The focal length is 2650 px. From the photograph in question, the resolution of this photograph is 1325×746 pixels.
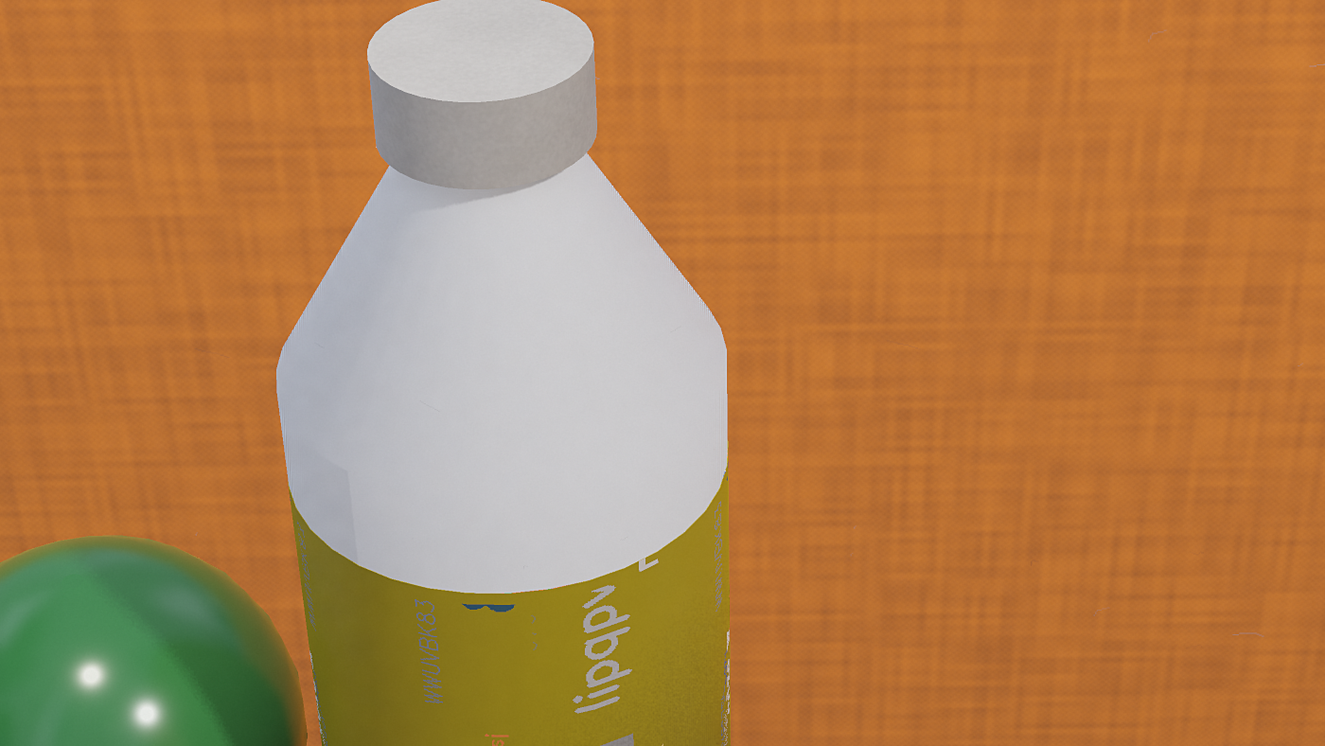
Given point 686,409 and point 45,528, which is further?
point 45,528

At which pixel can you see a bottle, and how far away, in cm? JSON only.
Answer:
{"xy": [506, 420], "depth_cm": 35.2}

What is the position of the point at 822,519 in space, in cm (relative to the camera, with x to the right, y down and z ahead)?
(4.8, 4.4, 79.7)

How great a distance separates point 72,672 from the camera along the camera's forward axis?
15.99 inches

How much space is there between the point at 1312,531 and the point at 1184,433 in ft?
0.184

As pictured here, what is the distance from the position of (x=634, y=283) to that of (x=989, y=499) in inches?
17.55

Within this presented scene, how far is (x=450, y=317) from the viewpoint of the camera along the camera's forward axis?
35.1 centimetres

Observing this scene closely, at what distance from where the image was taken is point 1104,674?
83.2cm

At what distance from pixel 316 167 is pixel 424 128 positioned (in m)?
0.392

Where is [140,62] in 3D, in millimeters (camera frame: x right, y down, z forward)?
(-140, -83, 710)

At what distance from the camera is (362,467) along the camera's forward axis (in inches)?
14.07

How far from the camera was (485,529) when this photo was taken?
0.356 meters

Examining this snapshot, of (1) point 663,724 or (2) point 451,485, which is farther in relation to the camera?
(1) point 663,724

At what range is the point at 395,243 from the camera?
355mm

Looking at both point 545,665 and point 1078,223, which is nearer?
point 545,665

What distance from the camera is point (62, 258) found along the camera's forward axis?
29.39 inches

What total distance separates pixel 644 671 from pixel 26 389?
17.15 inches

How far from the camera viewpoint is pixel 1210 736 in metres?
0.847
